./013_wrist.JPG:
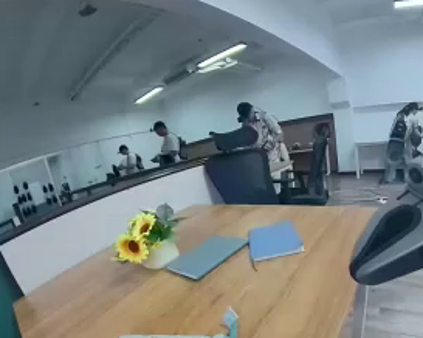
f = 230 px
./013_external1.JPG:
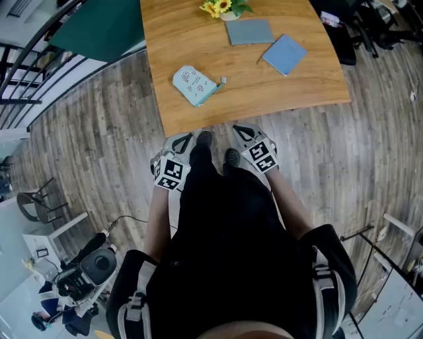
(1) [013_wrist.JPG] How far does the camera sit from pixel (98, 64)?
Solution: around 4.68 m
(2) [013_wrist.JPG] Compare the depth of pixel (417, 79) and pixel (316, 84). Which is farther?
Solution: pixel (316, 84)
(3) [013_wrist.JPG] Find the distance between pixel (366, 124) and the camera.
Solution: around 3.92 m
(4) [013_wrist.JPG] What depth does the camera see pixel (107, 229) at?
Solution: around 1.03 m
